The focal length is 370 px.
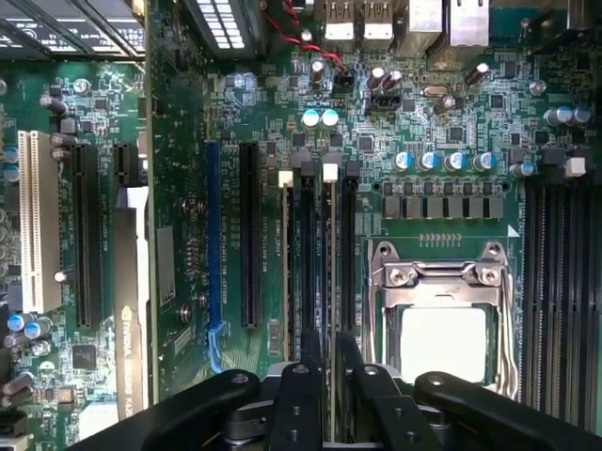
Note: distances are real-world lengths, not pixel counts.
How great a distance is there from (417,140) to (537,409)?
0.501ft

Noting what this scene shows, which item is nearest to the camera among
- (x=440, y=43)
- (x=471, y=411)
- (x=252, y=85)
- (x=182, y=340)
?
(x=471, y=411)

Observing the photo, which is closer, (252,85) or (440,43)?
(440,43)

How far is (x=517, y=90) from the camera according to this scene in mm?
186

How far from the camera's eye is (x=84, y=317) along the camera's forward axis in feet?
0.59

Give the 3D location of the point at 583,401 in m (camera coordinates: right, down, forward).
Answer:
(0.147, 0.090, 0.191)

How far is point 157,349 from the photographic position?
0.391 feet

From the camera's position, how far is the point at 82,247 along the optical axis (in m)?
0.18

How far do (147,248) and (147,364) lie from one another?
0.123 feet

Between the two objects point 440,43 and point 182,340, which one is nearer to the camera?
point 182,340

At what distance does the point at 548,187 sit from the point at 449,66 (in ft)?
0.26

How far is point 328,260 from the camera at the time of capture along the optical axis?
0.18 metres

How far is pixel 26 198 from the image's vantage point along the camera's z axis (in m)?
0.17

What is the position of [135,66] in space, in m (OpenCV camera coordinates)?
(-0.083, -0.082, 0.184)

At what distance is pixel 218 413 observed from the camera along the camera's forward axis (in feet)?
0.29

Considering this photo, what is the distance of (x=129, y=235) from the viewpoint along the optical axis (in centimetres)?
11.8

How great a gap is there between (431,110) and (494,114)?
33mm

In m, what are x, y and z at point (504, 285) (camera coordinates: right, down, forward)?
(0.104, 0.028, 0.187)

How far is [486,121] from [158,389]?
18.9 centimetres

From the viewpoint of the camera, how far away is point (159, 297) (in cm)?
12.1

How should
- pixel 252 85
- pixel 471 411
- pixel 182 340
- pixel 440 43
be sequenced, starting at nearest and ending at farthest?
1. pixel 471 411
2. pixel 182 340
3. pixel 440 43
4. pixel 252 85

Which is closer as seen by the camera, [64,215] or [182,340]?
[182,340]

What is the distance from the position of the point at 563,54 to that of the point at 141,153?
0.680 ft
